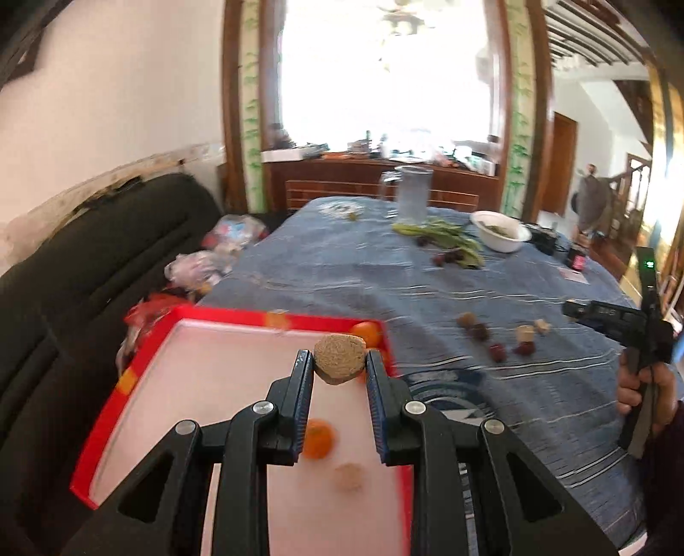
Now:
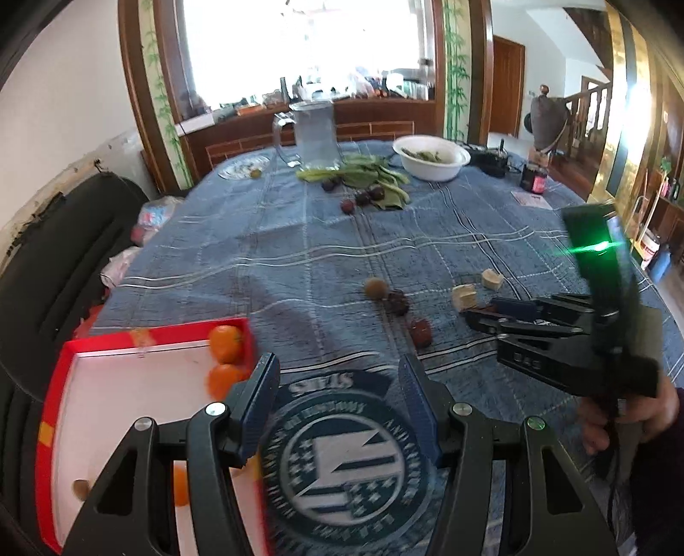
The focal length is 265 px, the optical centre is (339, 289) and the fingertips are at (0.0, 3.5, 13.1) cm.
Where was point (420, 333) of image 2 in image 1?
[499, 351]
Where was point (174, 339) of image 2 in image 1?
[311, 327]
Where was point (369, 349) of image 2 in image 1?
[467, 355]
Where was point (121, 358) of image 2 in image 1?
[243, 333]
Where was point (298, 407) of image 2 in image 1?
[418, 390]
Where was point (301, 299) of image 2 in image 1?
[414, 319]
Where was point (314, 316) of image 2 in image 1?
[428, 330]
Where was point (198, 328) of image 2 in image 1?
[338, 322]
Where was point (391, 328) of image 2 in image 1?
[476, 347]
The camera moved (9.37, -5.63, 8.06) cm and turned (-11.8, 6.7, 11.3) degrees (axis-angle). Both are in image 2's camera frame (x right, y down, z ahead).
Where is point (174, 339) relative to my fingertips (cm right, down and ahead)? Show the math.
Match in image 1: (311, 327)
Lens distortion: too large to triangulate
Depth by eye ≈ 21.6 cm
Right of the camera ≈ -15.9 cm
Down from the camera ≈ 4.8 cm
From the fingertips = (right, down, depth) - fingertips = (-15.9, 4.8, 21.6) - (0.0, 3.5, 13.1) = (-15.9, 1.3, 8.5) cm
Between the fingers? no
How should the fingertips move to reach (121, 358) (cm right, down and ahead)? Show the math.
Match in image 1: (243, 333)
Lens distortion: too large to triangulate
Depth by eye ≈ 20.7 cm
Right of the camera ≈ -23.6 cm
Down from the camera ≈ 7.4 cm
From the fingertips = (right, down, depth) - fingertips = (-23.6, 7.4, 20.7) - (0.0, 3.5, 13.1) = (-23.6, 3.9, 7.6) cm
Between the fingers? no
